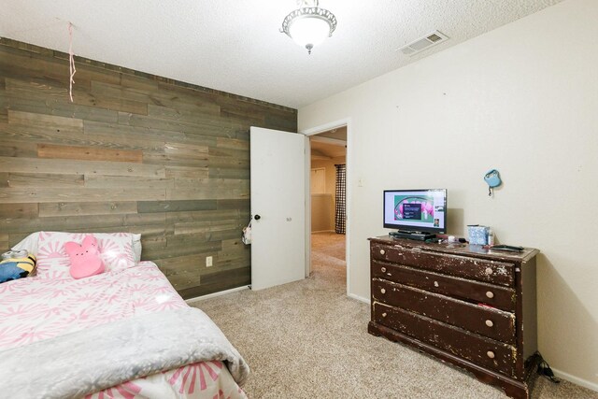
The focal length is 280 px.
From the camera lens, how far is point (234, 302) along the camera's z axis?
314 centimetres

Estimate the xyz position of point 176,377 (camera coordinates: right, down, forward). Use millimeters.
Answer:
(-452, 657, 1021)

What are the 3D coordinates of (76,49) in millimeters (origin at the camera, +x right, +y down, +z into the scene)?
(-1920, -1296, 2389)

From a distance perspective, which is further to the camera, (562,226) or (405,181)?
(405,181)

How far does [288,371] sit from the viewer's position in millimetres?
1909

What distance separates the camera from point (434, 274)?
2.02 metres

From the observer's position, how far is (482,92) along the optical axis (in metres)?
2.20

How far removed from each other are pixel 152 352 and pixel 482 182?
7.96ft

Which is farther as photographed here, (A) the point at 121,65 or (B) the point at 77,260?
(A) the point at 121,65

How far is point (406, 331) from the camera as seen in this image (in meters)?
2.16

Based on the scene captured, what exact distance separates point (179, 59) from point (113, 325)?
91.0 inches

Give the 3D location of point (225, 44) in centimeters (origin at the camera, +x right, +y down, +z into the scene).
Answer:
(-61, -129, 231)

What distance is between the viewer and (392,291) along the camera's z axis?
2.26 m

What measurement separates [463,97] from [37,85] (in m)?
3.61

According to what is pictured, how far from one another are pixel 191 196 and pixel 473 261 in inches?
109

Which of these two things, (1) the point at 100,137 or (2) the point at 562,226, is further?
(1) the point at 100,137

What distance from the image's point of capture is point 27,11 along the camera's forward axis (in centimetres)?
190

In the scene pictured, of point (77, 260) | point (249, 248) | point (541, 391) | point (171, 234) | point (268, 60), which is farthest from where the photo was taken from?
point (249, 248)

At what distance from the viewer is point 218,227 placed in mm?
3373

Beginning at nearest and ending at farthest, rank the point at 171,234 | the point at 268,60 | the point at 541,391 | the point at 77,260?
the point at 541,391
the point at 77,260
the point at 268,60
the point at 171,234

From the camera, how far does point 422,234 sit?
232cm

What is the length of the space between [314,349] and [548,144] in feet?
7.34

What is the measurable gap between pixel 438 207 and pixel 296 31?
1.70 metres
